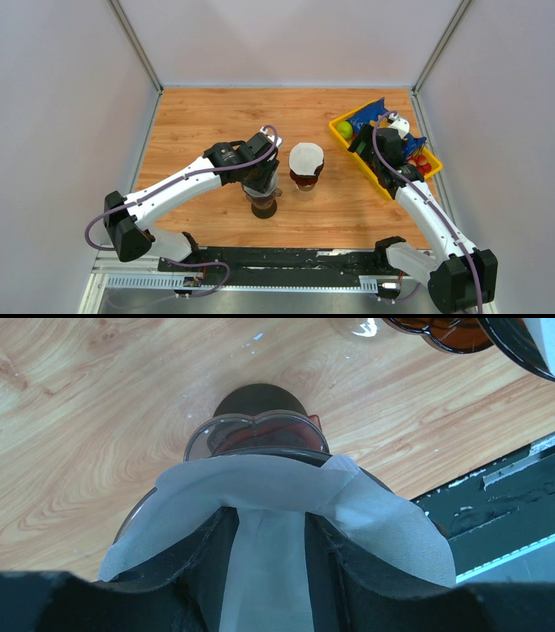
Compute the norm of the vector from the point at (501, 509) to the coffee filter seen at (370, 513). (Unit: cm) Answer in a sentence.

distance from the point at (501, 509) to the coffee filter seen at (370, 513) is roughly 29.9 centimeters

Is the point at (434, 371) further back in the scene than the coffee filter seen at (370, 513)?

Yes

Estimate the distance from the camera to the point at (80, 596). (Unit: cm) Answer in a sentence.

The photo places the point at (80, 596) at a depth of 3.6 centimeters.

How far does the point at (370, 461) lie from the point of view of this shot (cm)? Answer in a sentence.

The point at (370, 461) appears at a camera distance of 32.0 centimeters.

Tell me by how much the point at (462, 565) is farther from the camera than the point at (195, 600). (Unit: cm) Answer in a sentence.

How much farther the point at (462, 565) is than the point at (195, 600) from the camera: 29.7 centimeters.

I want to know how far the point at (42, 366) is from the point at (462, 565). (Unit: cm) Answer in a sentence.

As the crow flies, the point at (42, 366) to the point at (462, 565) is 46.6 centimeters.

Guess how far the point at (42, 366) is from the lens. (Unit: cm) Answer in a sentence.

From the lens, the point at (42, 366) is about 26.3 centimeters away.

